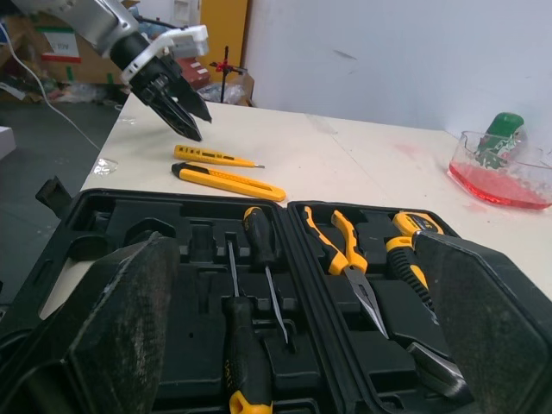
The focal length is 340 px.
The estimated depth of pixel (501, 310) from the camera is 64mm.
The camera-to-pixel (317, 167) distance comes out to 522mm.
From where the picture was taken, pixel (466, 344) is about 75mm away.
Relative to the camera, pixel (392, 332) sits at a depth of 233mm.
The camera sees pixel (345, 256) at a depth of 305mm.
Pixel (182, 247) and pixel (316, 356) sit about 136mm from each other.
